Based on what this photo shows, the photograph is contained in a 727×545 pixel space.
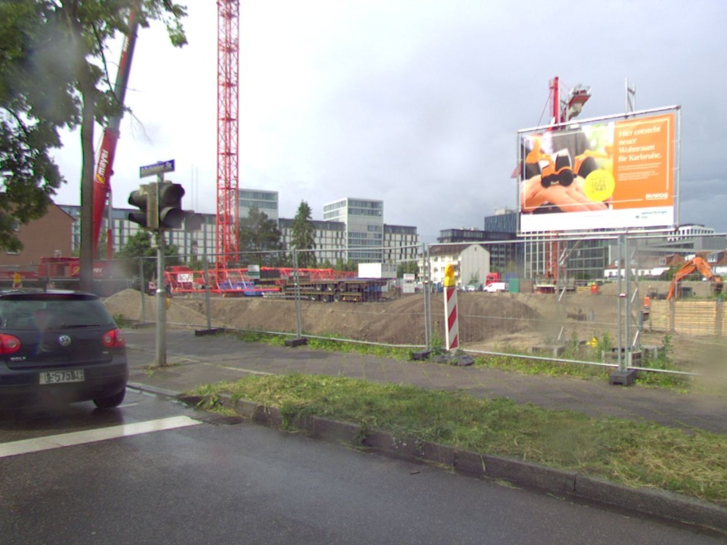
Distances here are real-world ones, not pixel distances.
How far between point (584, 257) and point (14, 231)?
20020 mm

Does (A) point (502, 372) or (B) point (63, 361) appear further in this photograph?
(A) point (502, 372)

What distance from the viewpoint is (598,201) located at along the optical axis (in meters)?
10.8

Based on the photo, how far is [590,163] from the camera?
35.6 ft

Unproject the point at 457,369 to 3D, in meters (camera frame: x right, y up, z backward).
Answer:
(1.50, -1.49, -9.29)

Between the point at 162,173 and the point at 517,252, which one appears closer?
the point at 517,252

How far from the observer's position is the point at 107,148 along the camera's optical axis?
207ft

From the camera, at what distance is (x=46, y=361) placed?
230 inches

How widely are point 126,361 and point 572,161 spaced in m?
8.54

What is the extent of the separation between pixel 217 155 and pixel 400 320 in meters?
50.1

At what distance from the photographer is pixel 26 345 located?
585 centimetres

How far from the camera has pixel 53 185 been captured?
20.1 m

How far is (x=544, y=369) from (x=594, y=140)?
4.57m

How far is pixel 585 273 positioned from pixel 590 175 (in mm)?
3211

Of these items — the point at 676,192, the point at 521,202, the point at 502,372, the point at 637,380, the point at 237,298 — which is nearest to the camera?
the point at 637,380

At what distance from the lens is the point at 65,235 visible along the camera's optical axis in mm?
77717

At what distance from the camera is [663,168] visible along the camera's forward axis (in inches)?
396

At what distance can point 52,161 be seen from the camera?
20.7m

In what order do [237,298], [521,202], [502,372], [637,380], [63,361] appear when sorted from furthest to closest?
[237,298] → [521,202] → [502,372] → [637,380] → [63,361]

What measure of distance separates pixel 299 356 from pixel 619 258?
5.98m

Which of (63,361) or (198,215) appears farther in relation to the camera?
(198,215)

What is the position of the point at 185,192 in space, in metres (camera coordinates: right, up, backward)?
(-2.96, 1.30, -10.11)

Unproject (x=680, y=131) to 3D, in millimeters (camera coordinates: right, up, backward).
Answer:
(5521, 2389, -9978)
